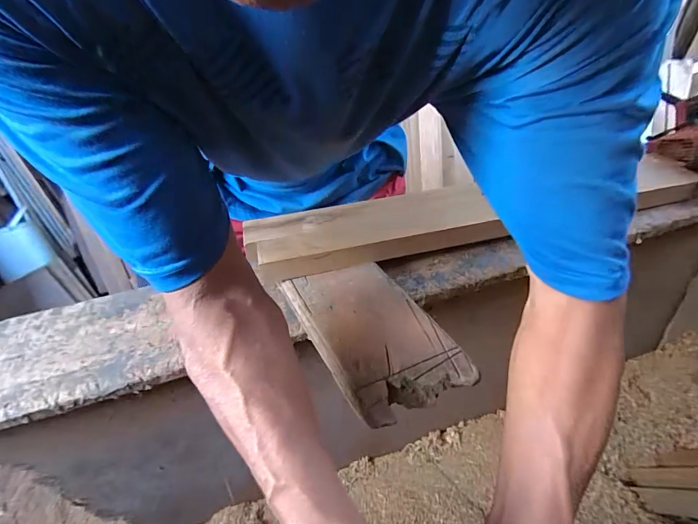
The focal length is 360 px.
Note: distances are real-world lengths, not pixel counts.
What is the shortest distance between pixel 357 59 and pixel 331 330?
274 millimetres

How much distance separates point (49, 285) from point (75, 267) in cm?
9.8

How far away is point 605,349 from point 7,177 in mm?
1762

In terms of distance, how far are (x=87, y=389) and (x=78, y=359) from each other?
2.25 inches

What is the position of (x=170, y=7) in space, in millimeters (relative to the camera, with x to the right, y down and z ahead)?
(-90, -128, 186)

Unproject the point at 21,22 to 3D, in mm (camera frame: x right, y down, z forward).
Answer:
(-150, -109, 169)

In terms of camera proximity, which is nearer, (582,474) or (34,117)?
(34,117)

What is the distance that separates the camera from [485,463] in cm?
71.7

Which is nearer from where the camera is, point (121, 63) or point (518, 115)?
point (121, 63)

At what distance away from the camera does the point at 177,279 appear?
27.1 cm

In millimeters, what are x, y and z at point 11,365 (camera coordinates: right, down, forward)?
(-419, 129, 446)

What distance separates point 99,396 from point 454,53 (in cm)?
48.3

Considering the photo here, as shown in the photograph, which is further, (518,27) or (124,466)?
(124,466)

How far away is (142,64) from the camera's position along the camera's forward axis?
0.204 metres

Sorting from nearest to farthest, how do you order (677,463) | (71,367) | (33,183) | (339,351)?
(339,351), (71,367), (677,463), (33,183)

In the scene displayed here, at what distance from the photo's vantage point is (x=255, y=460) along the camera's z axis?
0.227 meters

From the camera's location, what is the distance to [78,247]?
1316mm

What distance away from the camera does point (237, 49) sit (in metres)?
0.209

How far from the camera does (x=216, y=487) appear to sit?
0.679 m

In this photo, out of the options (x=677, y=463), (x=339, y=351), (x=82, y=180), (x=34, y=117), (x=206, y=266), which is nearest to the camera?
(x=34, y=117)

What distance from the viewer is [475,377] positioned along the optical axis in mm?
349

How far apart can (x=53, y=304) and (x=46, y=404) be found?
1034 mm

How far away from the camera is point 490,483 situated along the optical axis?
2.265ft
